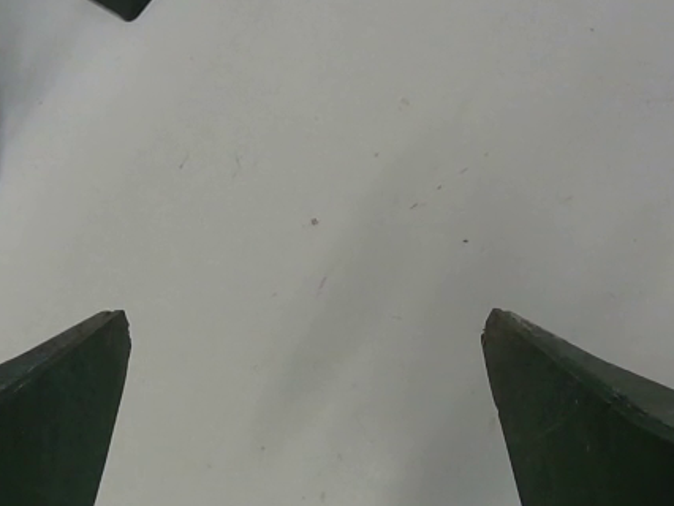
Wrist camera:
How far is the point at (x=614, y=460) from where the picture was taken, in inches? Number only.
3.4
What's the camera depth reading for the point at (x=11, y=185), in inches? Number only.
17.3
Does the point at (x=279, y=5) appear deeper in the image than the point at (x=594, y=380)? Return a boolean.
true
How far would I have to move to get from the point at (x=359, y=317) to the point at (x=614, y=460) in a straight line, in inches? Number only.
9.3
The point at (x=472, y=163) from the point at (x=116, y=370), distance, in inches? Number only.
9.5
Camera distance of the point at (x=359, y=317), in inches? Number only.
12.7
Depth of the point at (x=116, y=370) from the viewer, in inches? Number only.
5.5
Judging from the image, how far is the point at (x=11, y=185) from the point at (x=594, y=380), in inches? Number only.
17.5
